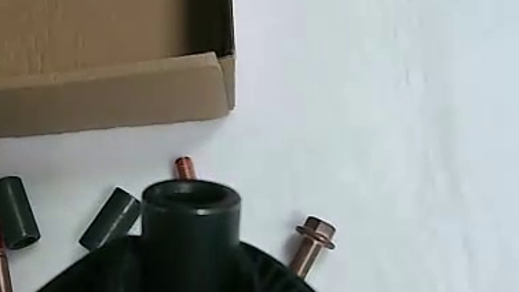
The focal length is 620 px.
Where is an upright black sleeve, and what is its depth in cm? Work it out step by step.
Position in the image: (192, 214)
Opposite edges: (142, 279), (234, 282)
Apparent span = √((234 - 142)² + (282 - 279)²) = 92 px
True span ≈ 2.0 cm
Depth = focal length · true span / apparent span = 620 · 2.0 / 92 = 13.5 cm
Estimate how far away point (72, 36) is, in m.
0.341
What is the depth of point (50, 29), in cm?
34.4
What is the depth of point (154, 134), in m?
0.322
